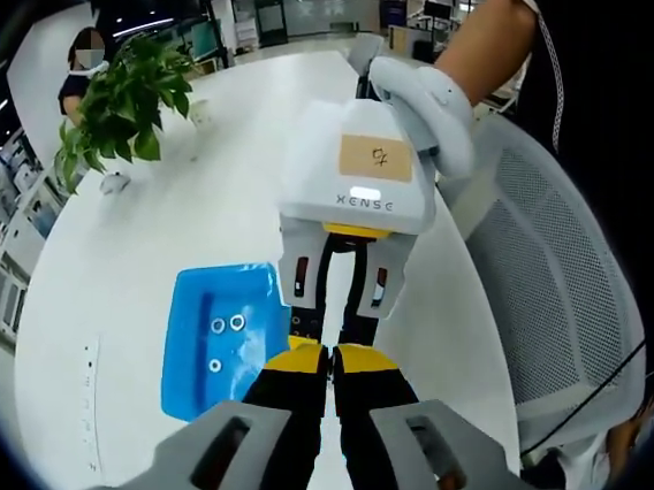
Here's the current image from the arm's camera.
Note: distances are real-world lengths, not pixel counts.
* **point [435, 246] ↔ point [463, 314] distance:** 10.0cm
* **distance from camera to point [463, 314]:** 24.7cm
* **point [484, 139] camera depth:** 27.8cm
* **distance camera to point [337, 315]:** 26.4cm
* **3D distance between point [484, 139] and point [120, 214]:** 72.6cm
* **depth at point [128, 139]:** 32.8cm
